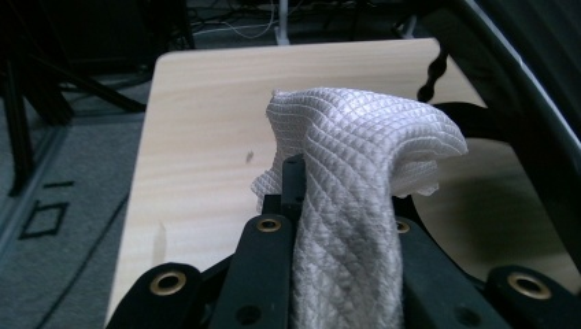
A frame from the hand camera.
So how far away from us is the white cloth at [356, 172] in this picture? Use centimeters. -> ~7.3 centimeters.
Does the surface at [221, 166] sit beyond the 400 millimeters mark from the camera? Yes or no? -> No.
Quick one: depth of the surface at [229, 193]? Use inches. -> ~10.7 inches.
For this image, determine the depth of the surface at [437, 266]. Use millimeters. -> ~64 millimeters.
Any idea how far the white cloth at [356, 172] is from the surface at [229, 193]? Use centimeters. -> ~21.4 centimeters.
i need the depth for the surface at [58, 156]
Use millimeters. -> ~1101 millimeters.
